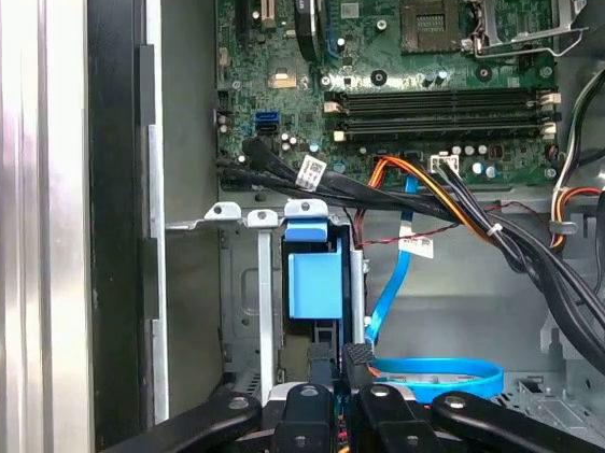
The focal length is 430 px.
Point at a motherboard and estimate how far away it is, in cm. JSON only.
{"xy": [351, 66], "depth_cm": 31.3}
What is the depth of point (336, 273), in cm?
17.1
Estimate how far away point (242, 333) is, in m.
0.328
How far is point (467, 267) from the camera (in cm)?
32.2
